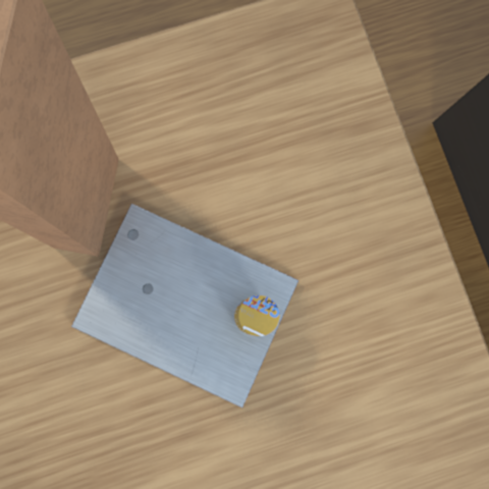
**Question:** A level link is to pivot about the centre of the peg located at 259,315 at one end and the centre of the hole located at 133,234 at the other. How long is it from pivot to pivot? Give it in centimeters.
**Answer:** 9.3

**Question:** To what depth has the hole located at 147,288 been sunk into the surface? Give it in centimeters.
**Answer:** 0.6

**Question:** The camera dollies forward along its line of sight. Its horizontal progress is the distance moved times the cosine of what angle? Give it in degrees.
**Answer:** 81

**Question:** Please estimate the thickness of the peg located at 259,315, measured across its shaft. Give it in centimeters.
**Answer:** 2.3

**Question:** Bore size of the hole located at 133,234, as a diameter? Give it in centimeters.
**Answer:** 0.7

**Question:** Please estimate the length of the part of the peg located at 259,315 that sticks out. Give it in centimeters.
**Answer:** 4.4

